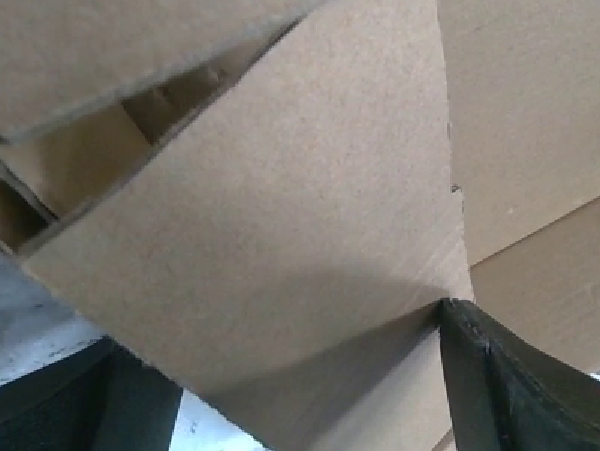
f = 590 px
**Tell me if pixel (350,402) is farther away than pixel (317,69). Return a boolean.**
true

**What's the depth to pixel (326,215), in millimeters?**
93 mm

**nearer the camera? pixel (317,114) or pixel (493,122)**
pixel (317,114)

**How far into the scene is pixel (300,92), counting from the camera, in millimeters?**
76 mm

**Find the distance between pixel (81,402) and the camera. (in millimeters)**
89 mm

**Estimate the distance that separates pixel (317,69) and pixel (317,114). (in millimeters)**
7 mm

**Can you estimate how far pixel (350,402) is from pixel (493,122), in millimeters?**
88 mm

